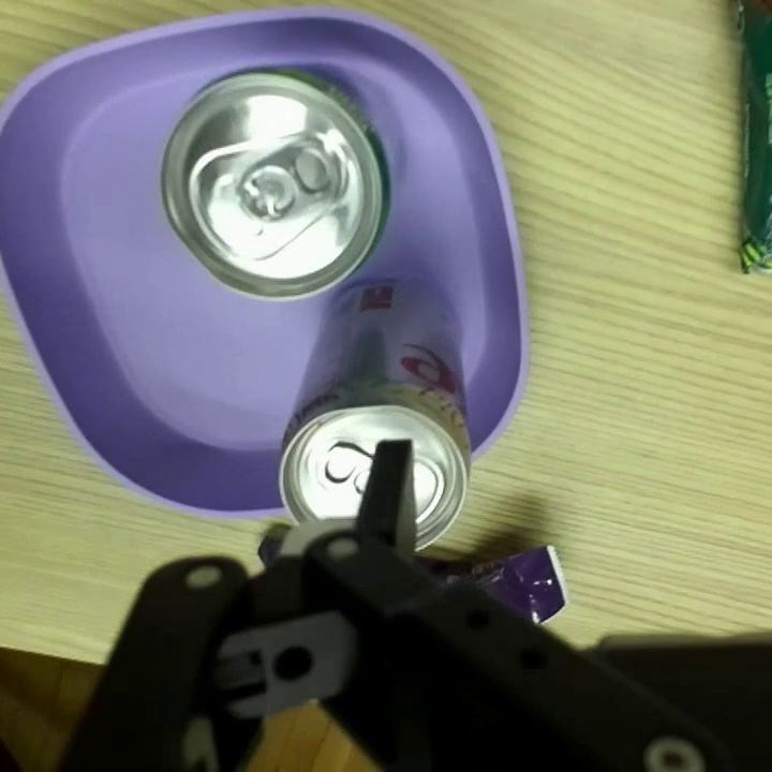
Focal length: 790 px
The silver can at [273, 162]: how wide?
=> 5.4 cm
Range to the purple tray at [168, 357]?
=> 32.2 cm
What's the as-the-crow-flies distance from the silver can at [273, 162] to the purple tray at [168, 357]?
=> 16.0 cm
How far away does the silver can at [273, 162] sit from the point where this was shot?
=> 18.8 cm
